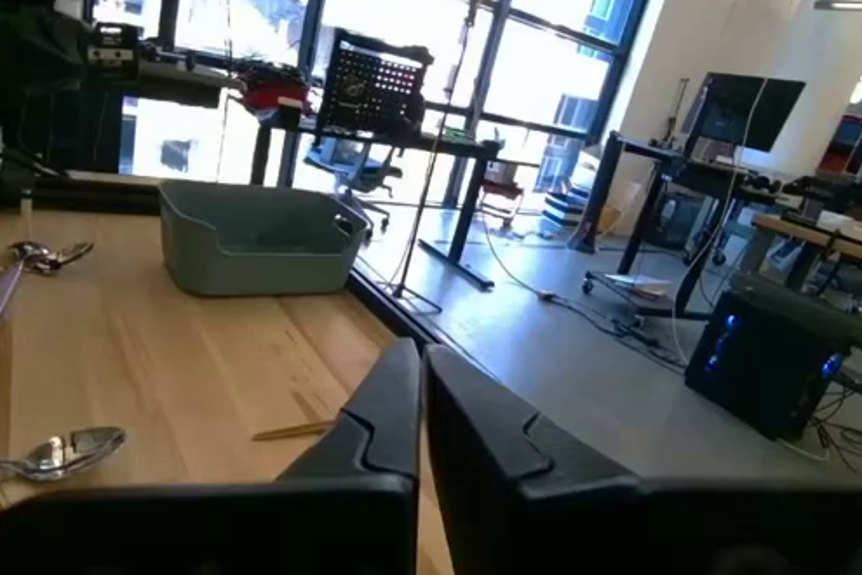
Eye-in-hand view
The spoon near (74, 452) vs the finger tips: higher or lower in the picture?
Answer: lower
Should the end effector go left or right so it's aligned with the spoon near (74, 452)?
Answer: left
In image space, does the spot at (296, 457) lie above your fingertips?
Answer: no
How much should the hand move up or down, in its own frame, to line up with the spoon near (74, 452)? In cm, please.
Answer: down by 14.9 cm
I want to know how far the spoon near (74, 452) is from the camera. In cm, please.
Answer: about 30.9 cm
